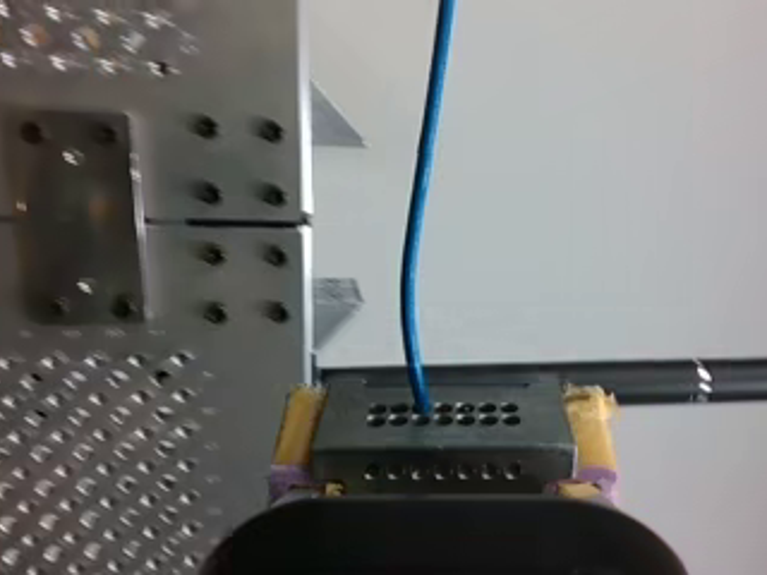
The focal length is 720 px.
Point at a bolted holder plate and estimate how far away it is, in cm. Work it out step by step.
Location: (80, 219)
Edges: (67, 111), (88, 321)
Apparent size = √((88 - 67)² + (321 - 111)²) = 211 px
True size ≈ 9.7 cm
Distance from the camera = focal length × true size / apparent size = 720 × 9.7 / 211 = 33.1 cm
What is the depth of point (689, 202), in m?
0.450
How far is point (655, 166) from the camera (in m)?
0.438
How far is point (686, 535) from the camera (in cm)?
52.4
